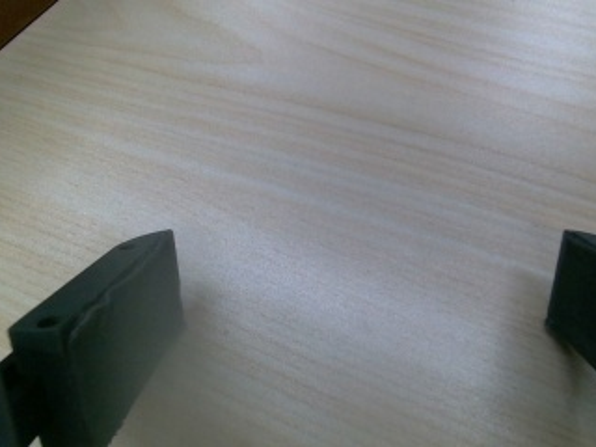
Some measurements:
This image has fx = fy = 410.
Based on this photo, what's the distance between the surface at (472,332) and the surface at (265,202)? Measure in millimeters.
The distance is about 66 mm.
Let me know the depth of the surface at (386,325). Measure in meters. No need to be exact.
0.10 m.
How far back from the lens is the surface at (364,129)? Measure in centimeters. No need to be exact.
13 cm from the camera.
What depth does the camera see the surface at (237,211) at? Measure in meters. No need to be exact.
Looks like 0.12 m.
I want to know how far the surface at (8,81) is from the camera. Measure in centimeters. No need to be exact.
The camera is 14 cm from the surface at (8,81).
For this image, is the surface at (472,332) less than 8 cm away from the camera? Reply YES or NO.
NO.
